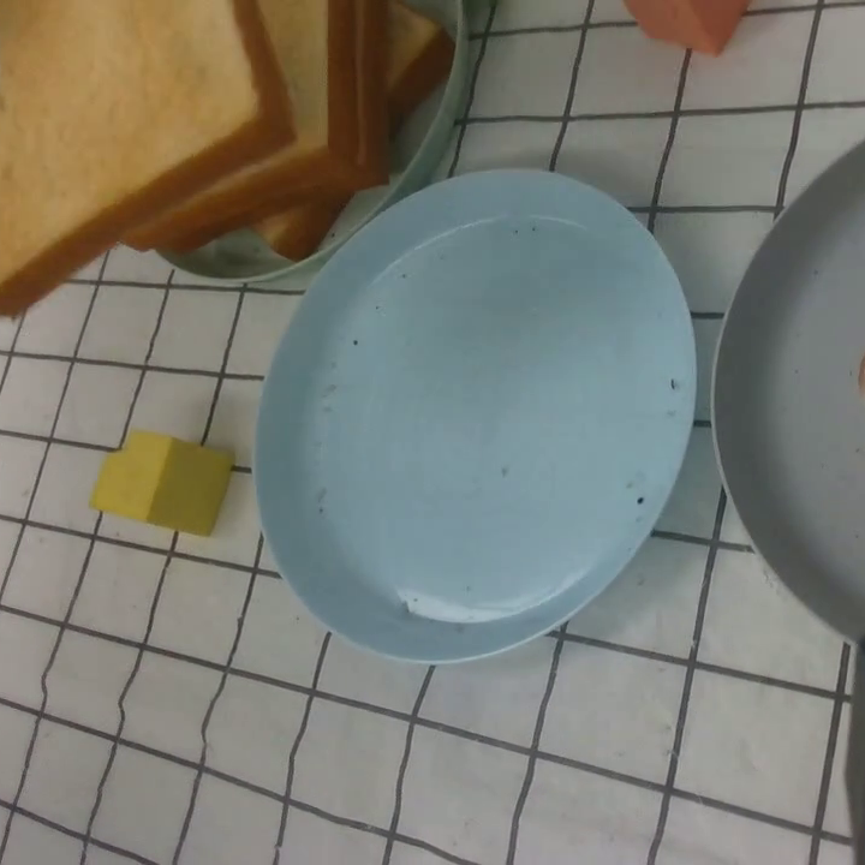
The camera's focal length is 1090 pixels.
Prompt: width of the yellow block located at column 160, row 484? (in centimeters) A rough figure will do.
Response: 3 centimeters

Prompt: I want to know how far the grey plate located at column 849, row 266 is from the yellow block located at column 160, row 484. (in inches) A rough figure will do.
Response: 11 inches

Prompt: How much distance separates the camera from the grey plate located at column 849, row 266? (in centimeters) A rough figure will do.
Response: 36 centimeters

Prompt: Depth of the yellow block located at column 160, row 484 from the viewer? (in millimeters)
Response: 436 millimeters

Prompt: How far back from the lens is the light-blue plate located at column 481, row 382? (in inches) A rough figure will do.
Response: 16 inches

